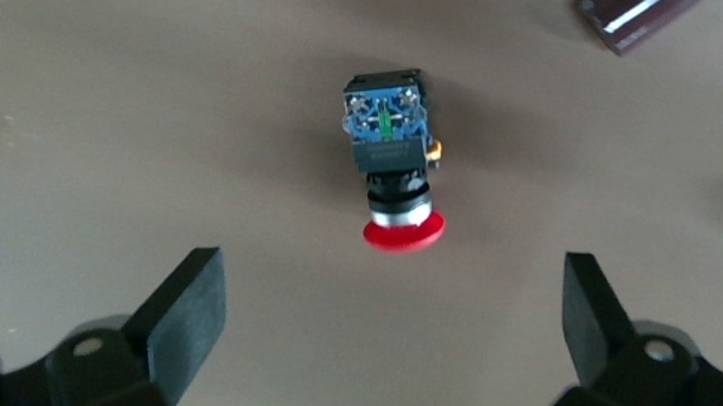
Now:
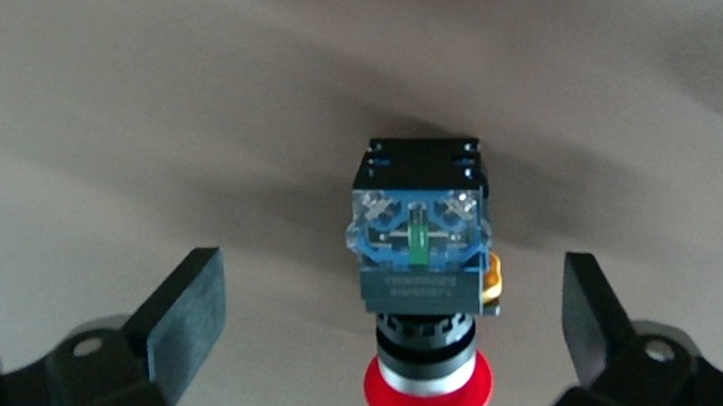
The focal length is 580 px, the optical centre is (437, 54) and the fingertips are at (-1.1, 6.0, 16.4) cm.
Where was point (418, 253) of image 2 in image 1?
[385, 130]
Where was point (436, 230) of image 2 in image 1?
[395, 114]
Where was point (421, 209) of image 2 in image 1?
[384, 102]
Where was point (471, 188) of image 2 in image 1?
[411, 85]
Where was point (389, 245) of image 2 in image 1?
[367, 127]
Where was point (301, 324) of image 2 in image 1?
[320, 209]
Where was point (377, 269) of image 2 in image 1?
[362, 142]
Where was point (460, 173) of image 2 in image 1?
[406, 82]
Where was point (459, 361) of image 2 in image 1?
[419, 202]
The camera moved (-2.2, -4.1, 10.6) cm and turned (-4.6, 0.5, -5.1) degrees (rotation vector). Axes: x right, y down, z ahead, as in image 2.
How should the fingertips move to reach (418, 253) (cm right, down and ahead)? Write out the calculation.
In image 1: (385, 130)
Lens distortion: small
Without the rotation = (385, 130) rotated by (4.6, -0.5, 5.1) degrees = (376, 78)
Disparity in y = 78 − 253 = -175 px
Pixels from centre = 78 − 54 = 24 px
Depth = (focal length × move down − pixels from centre × move ahead) ÷ disparity = (580 × (-4.1) − 24 × 10.6) ÷ (-175) = (-2378 − 254.4) ÷ (-175) = -2632.4 ÷ (-175) = 15.0 cm
Right of the camera = (x − centre x) × depth ÷ focal length = (418 − 437) × 15.0 ÷ 580 = -0.5 cm
Down from the camera = (y − centre y) × depth ÷ focal length = (253 − 54) × 15.0 ÷ 580 = 5.1 cm
Offset = (right, down, depth) − fingertips = (-0.5, 5.1, 15.0) − (-1.1, 6.0, 16.4) = (0.6, -0.9, -1.4) cm
Between the fingers? yes
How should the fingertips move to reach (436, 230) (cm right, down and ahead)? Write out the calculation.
In image 1: (395, 114)
Lens distortion: small
Without the rotation = (395, 114) rotated by (4.6, -0.5, 5.1) degrees = (387, 63)
Disparity in y = 63 − 230 = -167 px
Pixels from centre = 63 − 54 = 9 px
Depth = (focal length × move down − pixels from centre × move ahead) ÷ disparity = (580 × (-4.1) − 9 × 10.6) ÷ (-167) = (-2378 − 95.4) ÷ (-167) = -2473.4 ÷ (-167) = 14.8 cm
Right of the camera = (x − centre x) × depth ÷ focal length = (436 − 437) × 14.8 ÷ 580 = 0.0 cm
Down from the camera = (y − centre y) × depth ÷ focal length = (230 − 54) × 14.8 ÷ 580 = 4.5 cm
Offset = (right, down, depth) − fingertips = (0.0, 4.5, 14.8) − (-1.1, 6.0, 16.4) = (1.1, -1.5, -1.6) cm
Between the fingers? maybe
